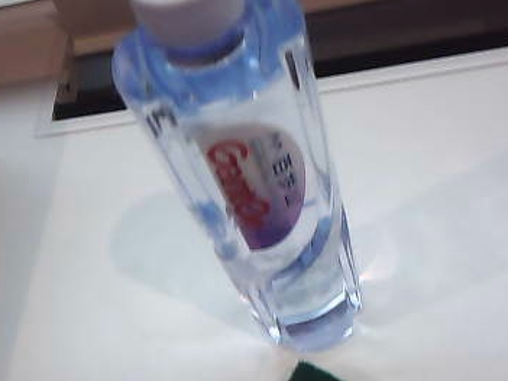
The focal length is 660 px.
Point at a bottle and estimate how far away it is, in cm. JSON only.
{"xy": [213, 74], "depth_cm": 19.2}
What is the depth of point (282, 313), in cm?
32.3
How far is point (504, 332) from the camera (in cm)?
34.7
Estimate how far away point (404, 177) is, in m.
0.406
